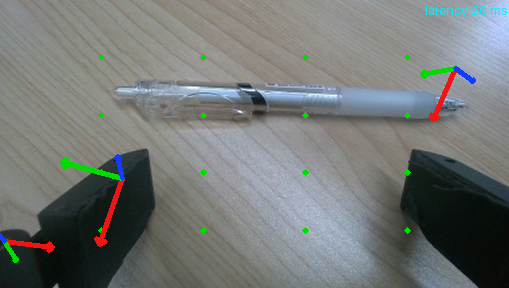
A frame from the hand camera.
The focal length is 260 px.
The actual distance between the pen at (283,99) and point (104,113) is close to 7.9 cm.
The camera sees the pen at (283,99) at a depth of 10.8 cm.
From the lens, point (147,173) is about 8.0 cm away.
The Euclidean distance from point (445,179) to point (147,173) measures 8.4 cm.
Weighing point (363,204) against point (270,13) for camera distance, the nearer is point (363,204).
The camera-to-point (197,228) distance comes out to 9.3 cm.
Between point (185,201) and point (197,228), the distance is 1.1 cm.
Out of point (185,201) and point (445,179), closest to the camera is point (445,179).
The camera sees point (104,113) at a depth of 11.6 cm.
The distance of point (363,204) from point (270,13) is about 11.1 cm.
